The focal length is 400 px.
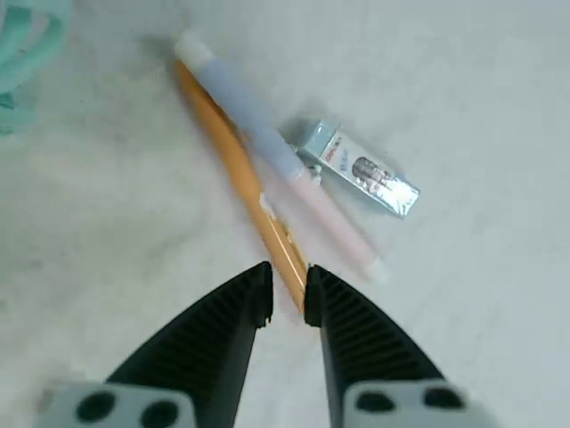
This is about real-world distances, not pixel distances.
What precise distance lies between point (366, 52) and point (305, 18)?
3.2 centimetres

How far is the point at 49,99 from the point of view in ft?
0.54

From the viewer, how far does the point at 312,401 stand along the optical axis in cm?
20.6

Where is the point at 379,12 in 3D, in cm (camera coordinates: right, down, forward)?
(4.0, -9.5, 19.0)

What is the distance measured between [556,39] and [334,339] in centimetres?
21.3

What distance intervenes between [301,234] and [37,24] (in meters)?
0.14

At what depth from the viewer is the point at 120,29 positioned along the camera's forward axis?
16.6 cm

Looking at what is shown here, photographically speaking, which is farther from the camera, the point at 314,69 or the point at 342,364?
the point at 314,69

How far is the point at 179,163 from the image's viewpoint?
177 mm

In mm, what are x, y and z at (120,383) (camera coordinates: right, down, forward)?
(-35, 34, 82)

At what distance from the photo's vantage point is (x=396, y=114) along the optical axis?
198 millimetres

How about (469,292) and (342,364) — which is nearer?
(342,364)

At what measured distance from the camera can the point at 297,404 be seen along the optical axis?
8.06 inches

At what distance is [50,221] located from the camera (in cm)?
16.8

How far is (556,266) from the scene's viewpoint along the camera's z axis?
23.2cm

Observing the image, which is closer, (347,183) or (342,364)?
(342,364)

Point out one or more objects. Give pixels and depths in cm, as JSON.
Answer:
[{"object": "orange pencil", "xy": [232, 170], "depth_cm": 17.7}, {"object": "small silvery box", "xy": [356, 170], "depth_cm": 19.0}]
